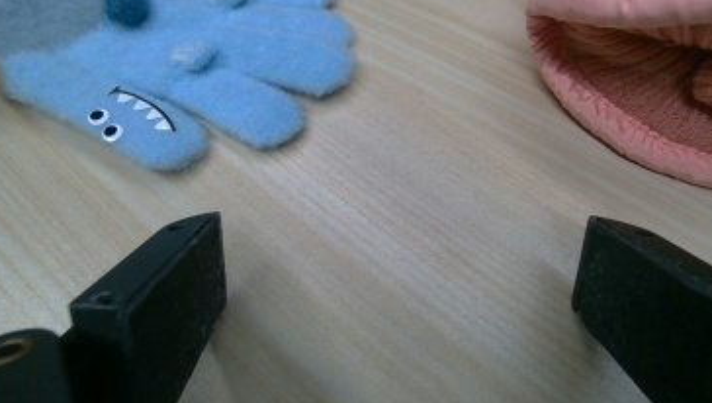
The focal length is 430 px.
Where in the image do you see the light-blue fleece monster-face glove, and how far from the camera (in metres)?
(186, 57), 0.127 metres

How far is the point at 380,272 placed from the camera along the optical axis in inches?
4.13

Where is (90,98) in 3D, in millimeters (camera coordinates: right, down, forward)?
(-75, -29, 121)

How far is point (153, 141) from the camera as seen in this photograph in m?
0.12

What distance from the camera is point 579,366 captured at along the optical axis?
0.309ft

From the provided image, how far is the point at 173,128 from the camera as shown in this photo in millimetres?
118

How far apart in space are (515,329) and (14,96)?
14.9cm

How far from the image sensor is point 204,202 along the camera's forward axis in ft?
0.38

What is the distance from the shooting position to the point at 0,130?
12.7 cm

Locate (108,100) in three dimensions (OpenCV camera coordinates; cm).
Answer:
(-7.1, -2.9, 12.1)

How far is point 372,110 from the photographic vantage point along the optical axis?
0.425 ft

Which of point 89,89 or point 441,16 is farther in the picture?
point 441,16

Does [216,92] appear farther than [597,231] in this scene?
Yes

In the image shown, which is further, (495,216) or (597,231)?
(495,216)

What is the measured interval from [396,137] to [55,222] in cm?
9.5

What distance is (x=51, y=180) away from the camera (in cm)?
11.8

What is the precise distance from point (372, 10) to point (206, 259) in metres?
0.11

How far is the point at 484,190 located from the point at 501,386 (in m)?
0.05

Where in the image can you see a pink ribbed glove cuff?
(666, 87)
